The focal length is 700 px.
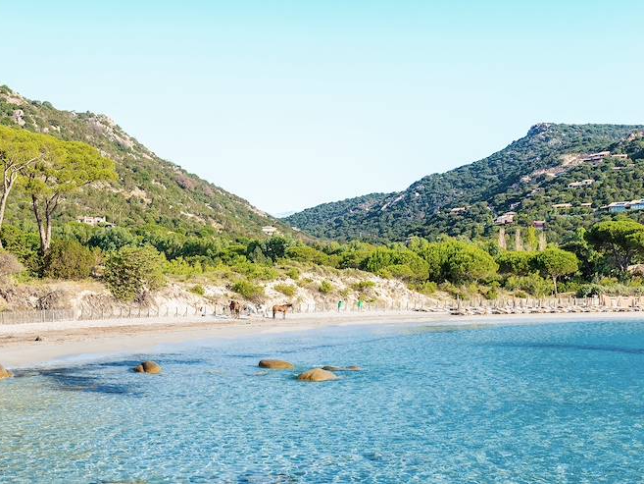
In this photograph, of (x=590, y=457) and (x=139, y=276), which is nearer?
(x=590, y=457)

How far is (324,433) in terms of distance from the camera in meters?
18.8

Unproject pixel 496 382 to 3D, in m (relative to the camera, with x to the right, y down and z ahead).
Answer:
(7.15, 5.74, 28.41)

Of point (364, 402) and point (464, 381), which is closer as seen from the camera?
point (364, 402)

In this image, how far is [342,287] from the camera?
231ft

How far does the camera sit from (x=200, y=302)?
185 ft

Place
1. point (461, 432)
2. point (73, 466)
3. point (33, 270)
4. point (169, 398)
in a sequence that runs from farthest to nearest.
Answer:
point (33, 270) > point (169, 398) > point (461, 432) > point (73, 466)

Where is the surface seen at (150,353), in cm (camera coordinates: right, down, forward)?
(-842, 549, 3432)

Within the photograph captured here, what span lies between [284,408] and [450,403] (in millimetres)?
5821

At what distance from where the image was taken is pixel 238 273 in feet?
213

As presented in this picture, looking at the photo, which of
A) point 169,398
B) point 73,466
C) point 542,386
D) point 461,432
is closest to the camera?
point 73,466

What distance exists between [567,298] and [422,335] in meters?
34.2

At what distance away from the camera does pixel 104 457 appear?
15.9 metres

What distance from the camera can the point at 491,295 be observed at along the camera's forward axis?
78.6 m

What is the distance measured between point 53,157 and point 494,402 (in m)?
38.4

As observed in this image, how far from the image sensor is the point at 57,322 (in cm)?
4181

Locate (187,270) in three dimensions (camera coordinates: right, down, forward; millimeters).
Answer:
(-12249, 2598, 63730)

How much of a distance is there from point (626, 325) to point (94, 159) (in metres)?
46.2

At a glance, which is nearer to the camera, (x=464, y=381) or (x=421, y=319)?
(x=464, y=381)

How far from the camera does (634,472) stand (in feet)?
50.8

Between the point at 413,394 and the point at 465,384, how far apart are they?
355cm

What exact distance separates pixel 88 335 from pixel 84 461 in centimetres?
2411

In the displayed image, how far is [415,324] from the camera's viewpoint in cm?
5704
